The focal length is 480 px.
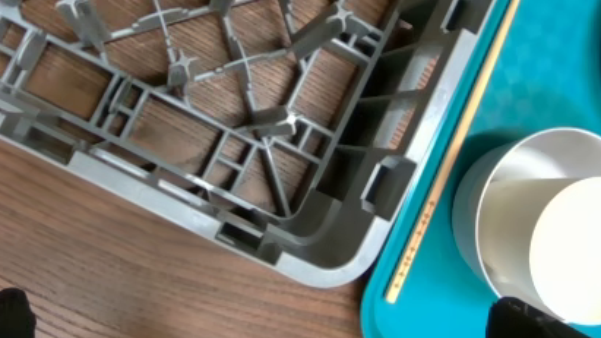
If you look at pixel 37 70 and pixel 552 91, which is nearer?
pixel 37 70

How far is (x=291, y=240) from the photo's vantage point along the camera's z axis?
0.244 meters

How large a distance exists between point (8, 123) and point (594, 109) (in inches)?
14.88

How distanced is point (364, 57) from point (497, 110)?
0.359 feet

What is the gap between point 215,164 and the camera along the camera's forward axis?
0.286 m

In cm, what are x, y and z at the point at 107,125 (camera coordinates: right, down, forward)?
(-11.2, -2.5, 26.6)

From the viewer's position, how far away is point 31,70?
0.255 metres

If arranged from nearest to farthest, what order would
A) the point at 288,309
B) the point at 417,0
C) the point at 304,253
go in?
the point at 304,253 → the point at 417,0 → the point at 288,309

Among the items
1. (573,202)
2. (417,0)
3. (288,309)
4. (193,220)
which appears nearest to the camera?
(193,220)

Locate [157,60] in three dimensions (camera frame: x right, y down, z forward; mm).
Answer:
(-87, -65, 279)

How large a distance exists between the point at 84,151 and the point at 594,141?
0.965ft

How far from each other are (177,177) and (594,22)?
31.8cm

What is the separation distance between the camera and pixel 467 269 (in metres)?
0.343

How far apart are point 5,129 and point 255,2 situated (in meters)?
0.172

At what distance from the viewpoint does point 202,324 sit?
0.299 m

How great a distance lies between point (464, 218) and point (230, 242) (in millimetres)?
174

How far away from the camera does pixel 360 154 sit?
262 mm

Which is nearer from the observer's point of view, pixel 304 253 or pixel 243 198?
pixel 304 253

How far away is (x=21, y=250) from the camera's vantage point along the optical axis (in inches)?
10.58

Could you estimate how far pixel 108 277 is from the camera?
28.3 cm

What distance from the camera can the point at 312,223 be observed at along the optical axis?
0.891ft

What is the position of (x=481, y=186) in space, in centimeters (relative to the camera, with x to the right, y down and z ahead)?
(10.8, 1.0, 29.6)

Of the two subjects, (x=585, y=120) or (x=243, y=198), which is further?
(x=585, y=120)
